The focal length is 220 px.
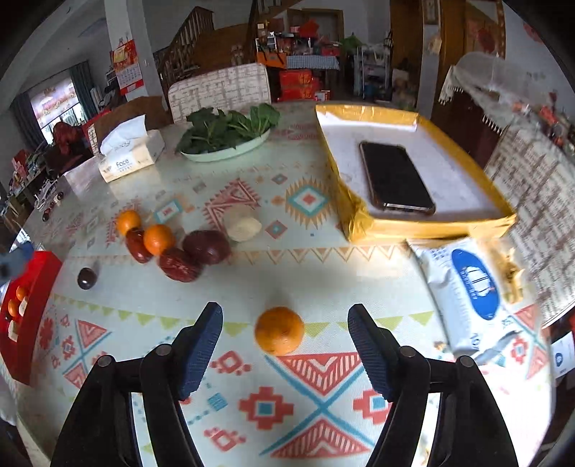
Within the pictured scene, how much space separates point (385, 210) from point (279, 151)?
197 mm

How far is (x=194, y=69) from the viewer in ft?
8.161

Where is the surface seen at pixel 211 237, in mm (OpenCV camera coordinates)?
(-63, -9, 186)

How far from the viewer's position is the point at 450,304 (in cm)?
13.4

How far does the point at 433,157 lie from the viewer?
29.3 centimetres

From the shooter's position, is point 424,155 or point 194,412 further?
point 424,155

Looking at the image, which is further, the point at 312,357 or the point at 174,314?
the point at 174,314

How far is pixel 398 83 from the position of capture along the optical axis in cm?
227.2

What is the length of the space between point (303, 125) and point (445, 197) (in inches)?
11.85

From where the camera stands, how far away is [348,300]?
0.168 meters

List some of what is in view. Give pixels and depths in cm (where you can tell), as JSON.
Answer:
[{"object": "yellow box lid", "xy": [363, 222], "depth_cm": 17.1}, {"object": "phone", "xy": [395, 179], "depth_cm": 24.0}, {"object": "lone orange", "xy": [279, 330], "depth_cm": 13.2}, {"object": "tissue box", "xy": [131, 154], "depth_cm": 33.3}, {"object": "red tray", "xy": [25, 309]}]

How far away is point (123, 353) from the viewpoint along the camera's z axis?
0.488 ft

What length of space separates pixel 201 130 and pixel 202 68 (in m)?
3.702

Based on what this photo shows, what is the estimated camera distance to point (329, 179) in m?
0.269

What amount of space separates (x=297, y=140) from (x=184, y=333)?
0.355m

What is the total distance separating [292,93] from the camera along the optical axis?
173.1 centimetres

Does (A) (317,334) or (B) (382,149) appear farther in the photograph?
(B) (382,149)

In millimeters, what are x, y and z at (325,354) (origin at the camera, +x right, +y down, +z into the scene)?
(30, 77, 144)
